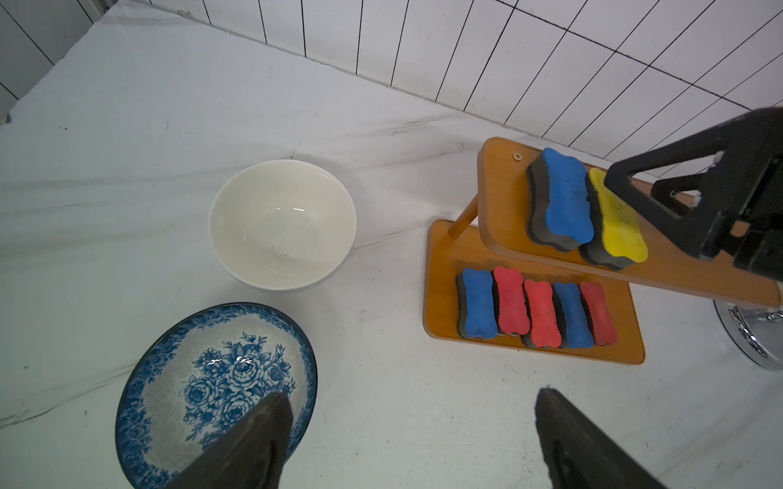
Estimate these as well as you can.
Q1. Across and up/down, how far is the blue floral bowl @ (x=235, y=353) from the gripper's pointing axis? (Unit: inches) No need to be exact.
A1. Left by 6 inches, down by 4 inches

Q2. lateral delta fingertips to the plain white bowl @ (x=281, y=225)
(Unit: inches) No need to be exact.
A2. Left by 5 inches

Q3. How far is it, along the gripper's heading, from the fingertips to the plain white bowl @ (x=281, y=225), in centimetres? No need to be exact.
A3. 20 centimetres

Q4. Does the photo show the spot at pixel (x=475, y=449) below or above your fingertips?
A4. Below

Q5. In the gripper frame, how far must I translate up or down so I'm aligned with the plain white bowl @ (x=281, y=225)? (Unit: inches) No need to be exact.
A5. Down by 1 inch

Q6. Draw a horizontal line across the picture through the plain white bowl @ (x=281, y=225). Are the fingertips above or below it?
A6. Below

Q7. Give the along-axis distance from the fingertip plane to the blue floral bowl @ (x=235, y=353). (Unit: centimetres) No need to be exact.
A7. 11 centimetres

